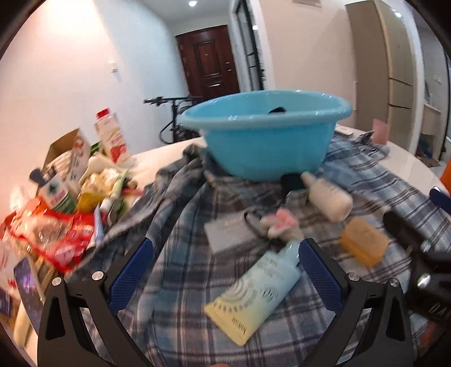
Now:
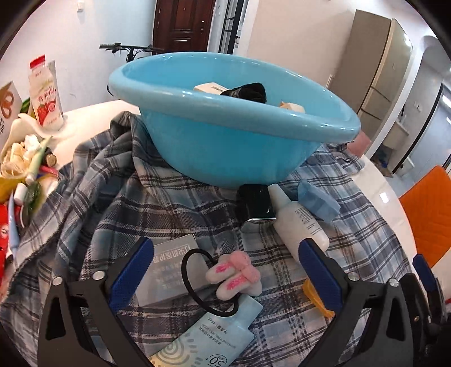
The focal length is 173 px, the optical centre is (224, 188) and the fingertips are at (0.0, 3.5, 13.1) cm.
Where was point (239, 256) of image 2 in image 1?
[281, 211]
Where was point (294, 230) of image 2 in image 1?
[323, 195]
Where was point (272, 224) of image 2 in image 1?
[308, 196]
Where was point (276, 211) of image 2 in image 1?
[308, 187]
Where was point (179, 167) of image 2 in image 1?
[238, 172]
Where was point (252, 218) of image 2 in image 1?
[291, 191]
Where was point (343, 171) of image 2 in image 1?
[369, 158]
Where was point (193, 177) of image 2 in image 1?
[248, 178]
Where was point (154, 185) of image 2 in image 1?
[221, 186]
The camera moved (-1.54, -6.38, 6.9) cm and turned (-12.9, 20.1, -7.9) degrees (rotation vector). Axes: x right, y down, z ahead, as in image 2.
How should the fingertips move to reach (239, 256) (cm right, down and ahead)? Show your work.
In image 1: (281, 211)
Lens distortion: small
With the camera's turn undone = (281, 211) rotated by (12.9, -20.1, 7.9) degrees = (217, 175)
Shift in y = 175 − 256 = -81 px
Pixels from centre = 175 − 188 = -13 px
Depth = (focal length × move down − pixels from centre × move ahead) ÷ shift = (173 × (-6.38) − (-13) × 6.9) ÷ (-81) = (-1103.74 − (-89.7)) ÷ (-81) = -1014.04 ÷ (-81) = 12.5 cm
Right of the camera ≈ 1.1 cm
Down from the camera ≈ 5.2 cm
From the fingertips = (right, down, depth) − fingertips = (1.1, 5.2, 12.5) − (0.0, 3.5, 13.1) = (1.1, 1.7, -0.6) cm
Would the fingertips close on that exact spot? maybe
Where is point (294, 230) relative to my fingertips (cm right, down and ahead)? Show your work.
In image 1: (323, 195)
Lens distortion: significant, but it mostly cancels in the depth
With the camera's turn undone = (323, 195) rotated by (12.9, -20.1, 7.9) degrees = (255, 165)
Shift in y = 165 − 230 = -65 px
Pixels from centre = 165 − 188 = -23 px
Depth = (focal length × move down − pixels from centre × move ahead) ÷ shift = (173 × (-6.38) − (-23) × 6.9) ÷ (-65) = (-1103.74 − (-158.7)) ÷ (-65) = -945.04 ÷ (-65) = 14.5 cm
Right of the camera ≈ 6.3 cm
Down from the camera ≈ 3.8 cm
From the fingertips = (right, down, depth) − fingertips = (6.3, 3.8, 14.5) − (0.0, 3.5, 13.1) = (6.3, 0.3, 1.4) cm
Would the fingertips close on that exact spot? no
